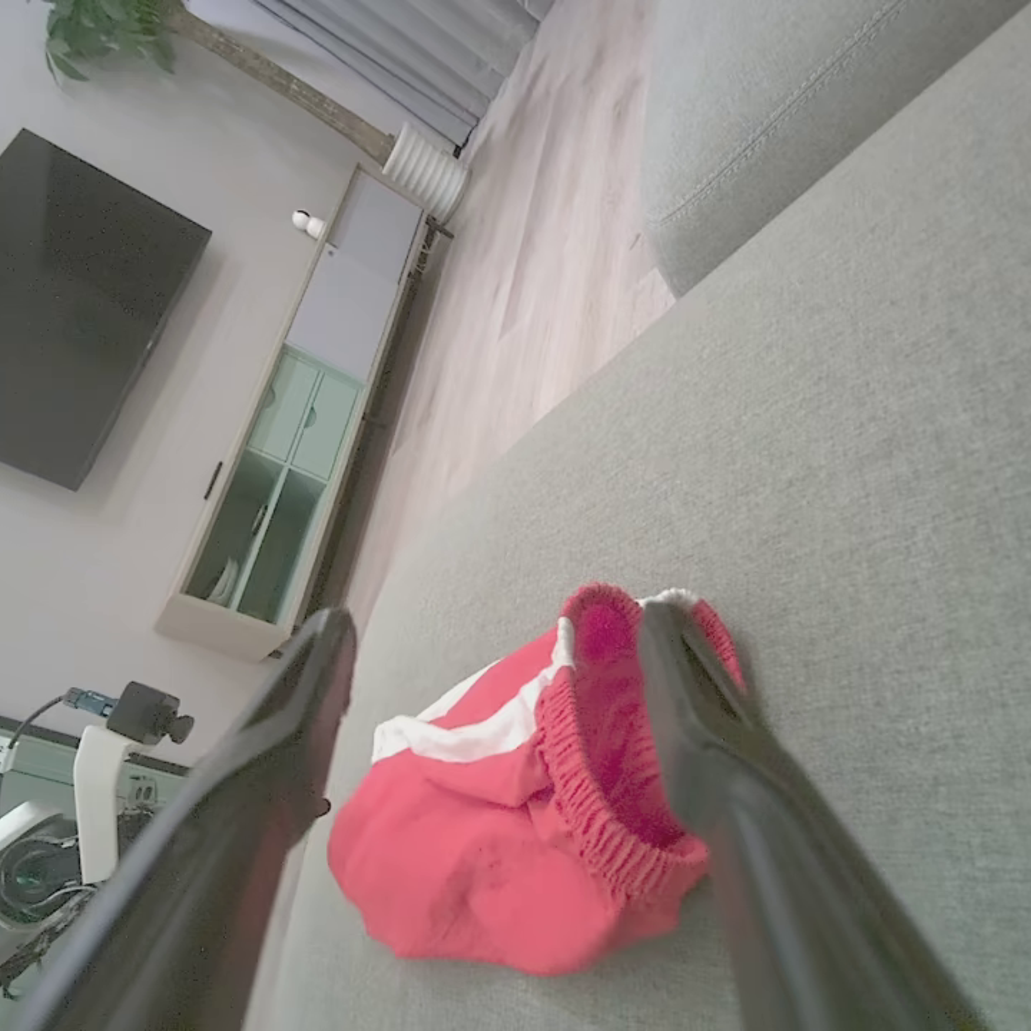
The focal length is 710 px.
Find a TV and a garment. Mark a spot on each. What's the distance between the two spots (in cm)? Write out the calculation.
TV: pixel (0, 352), depth: about 224.3 cm
Garment: pixel (516, 861), depth: about 29.0 cm
Gap in the image plane: about 179.0 cm
Depth gap = 224.3 - 29.0 = 195.3 cm
Distance = sqrt(gap in the image plane^2 + depth gap^2) = sqrt(179.0^2 + 195.3^2) = 264.9 cm
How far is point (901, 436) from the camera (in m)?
0.223
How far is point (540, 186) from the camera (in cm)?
218.3
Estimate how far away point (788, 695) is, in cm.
22.5
